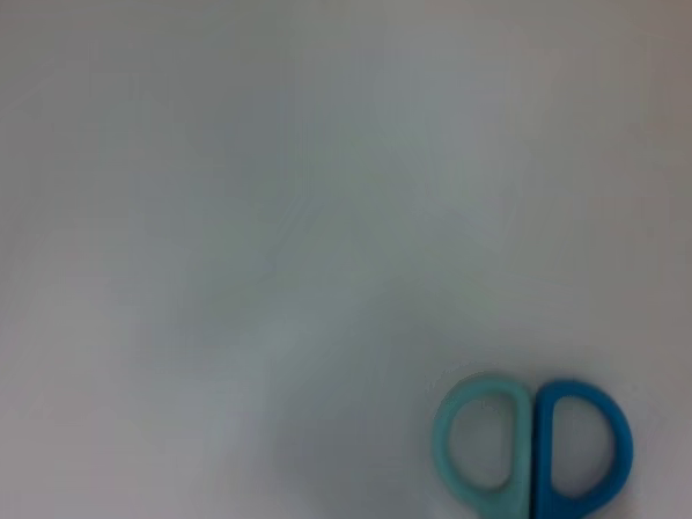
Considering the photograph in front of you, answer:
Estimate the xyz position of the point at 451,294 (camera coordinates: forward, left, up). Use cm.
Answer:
(19.5, -3.0, -1.0)

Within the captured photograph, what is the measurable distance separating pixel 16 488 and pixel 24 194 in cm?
8.2

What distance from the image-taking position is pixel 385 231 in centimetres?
19.7

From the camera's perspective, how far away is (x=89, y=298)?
200mm

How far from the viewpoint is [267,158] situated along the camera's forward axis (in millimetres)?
201

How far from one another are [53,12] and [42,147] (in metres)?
0.040

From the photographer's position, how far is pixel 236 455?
19.4cm

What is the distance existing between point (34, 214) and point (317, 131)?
0.084 meters

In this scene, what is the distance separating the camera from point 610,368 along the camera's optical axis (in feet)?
0.628

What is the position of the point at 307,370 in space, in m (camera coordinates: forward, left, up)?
(0.195, 0.011, -0.031)

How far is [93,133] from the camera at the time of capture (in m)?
0.204

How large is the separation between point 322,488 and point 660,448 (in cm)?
9.2

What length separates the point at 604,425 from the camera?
0.625ft

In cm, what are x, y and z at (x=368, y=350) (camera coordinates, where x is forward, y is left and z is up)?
(19.5, -0.6, -2.5)

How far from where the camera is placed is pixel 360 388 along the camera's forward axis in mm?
194

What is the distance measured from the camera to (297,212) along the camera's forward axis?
19.9 cm

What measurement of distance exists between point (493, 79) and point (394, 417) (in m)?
0.099

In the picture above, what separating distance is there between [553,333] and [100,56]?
151 mm
